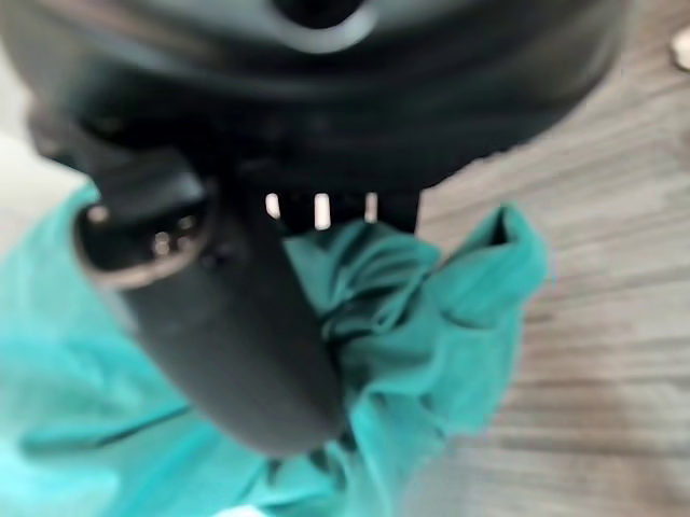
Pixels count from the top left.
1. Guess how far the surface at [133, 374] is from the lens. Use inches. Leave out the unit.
3.2
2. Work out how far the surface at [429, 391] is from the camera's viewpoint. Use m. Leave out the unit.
0.092
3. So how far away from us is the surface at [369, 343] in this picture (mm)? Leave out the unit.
84
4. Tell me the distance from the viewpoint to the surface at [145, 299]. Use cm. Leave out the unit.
5.0
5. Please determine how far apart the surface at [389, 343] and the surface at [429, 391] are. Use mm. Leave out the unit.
21
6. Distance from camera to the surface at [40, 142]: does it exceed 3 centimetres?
yes
